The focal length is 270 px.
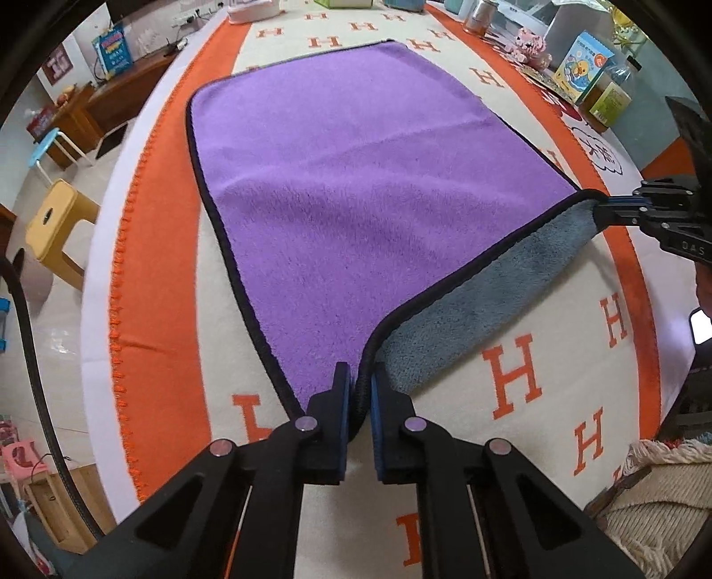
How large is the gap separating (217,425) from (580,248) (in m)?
0.296

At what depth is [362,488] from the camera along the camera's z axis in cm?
12.9

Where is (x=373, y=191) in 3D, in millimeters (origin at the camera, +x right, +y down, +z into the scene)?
(12, -72, 168)

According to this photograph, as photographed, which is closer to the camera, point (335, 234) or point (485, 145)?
point (335, 234)

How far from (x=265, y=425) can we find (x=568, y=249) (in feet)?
0.805

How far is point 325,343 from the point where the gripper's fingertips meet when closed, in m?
0.024

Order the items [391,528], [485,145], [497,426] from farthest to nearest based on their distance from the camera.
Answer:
[485,145]
[497,426]
[391,528]

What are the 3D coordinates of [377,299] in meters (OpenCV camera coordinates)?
(0.012, -0.001, 0.152)

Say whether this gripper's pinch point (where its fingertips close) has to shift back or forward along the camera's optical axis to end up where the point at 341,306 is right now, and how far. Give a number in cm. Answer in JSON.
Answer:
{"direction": "forward", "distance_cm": 1.8}

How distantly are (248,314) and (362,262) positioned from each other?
0.071 m

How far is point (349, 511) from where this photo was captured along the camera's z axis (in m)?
0.124

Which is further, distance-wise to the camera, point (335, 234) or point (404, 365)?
point (335, 234)

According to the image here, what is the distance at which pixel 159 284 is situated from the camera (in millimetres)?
148

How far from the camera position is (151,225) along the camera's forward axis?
0.158 m

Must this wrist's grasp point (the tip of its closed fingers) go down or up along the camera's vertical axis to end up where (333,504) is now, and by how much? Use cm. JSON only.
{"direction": "down", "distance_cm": 8.1}

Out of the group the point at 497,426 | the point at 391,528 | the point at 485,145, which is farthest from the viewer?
the point at 485,145

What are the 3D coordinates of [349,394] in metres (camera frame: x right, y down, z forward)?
(-0.002, 0.039, 0.110)

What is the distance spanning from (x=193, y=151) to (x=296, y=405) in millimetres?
207

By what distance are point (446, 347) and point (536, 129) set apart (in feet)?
1.002

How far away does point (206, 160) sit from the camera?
16.8 cm

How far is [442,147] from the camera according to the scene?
19.0 centimetres

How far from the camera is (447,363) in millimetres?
143

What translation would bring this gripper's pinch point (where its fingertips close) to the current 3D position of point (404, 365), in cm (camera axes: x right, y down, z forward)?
(2.6, -0.2, 0.6)

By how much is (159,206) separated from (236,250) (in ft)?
0.296

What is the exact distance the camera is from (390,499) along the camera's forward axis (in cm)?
12.8

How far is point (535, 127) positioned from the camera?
231 millimetres
